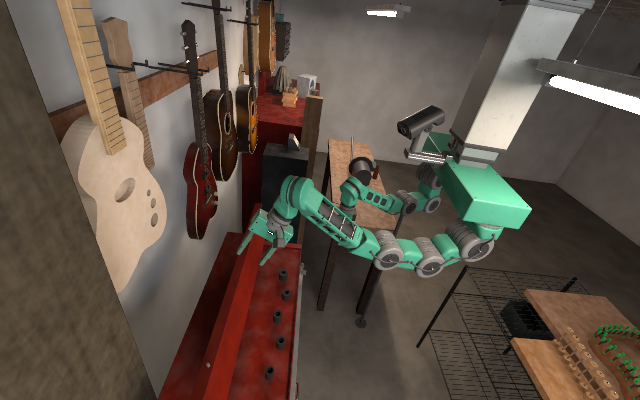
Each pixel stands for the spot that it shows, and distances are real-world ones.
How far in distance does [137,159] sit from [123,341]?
427mm

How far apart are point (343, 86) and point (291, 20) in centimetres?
119.3

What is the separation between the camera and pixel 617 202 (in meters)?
4.464

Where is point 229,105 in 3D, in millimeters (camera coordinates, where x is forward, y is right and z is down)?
(1379, -437, -456)

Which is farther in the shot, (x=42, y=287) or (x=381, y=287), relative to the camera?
(x=381, y=287)

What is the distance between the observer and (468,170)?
3.288ft

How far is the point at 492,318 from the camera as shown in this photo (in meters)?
2.666

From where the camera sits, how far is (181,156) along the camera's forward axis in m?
1.283

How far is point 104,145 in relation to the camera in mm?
602

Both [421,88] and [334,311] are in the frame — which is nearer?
[334,311]

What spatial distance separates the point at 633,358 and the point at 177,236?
225.6 centimetres

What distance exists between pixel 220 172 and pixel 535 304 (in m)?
1.837

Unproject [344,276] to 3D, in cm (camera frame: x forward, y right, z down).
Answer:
(282.7, 24.2, 75.7)

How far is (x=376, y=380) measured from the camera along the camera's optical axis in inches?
80.99

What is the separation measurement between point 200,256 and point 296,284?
0.940 m

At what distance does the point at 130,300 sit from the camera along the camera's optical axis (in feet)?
3.297

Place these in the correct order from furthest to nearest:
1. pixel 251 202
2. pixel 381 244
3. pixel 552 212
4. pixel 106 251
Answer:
1. pixel 552 212
2. pixel 251 202
3. pixel 381 244
4. pixel 106 251

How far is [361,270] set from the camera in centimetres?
292.7

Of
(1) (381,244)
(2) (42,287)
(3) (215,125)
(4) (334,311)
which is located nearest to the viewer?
(2) (42,287)

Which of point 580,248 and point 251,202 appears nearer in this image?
point 251,202

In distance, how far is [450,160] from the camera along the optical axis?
1.055 meters

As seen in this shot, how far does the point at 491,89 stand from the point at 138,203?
106.7cm

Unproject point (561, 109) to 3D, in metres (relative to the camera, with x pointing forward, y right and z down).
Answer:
(4.791, 4.050, -1.518)
